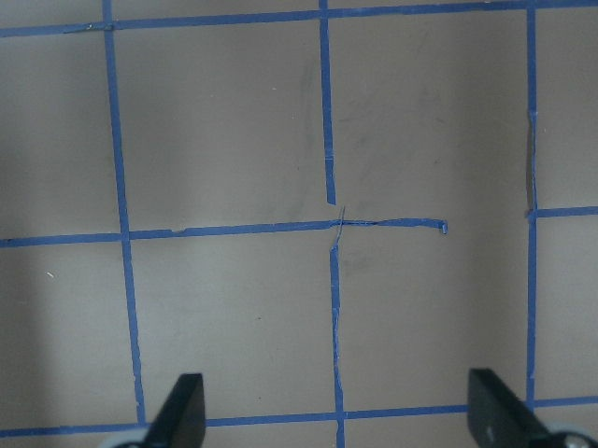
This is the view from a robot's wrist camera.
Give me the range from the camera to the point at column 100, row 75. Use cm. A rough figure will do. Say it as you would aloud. forty-eight centimetres
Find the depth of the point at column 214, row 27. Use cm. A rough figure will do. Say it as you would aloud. forty-eight centimetres
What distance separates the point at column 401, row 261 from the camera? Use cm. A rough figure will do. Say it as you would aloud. fifty-one centimetres
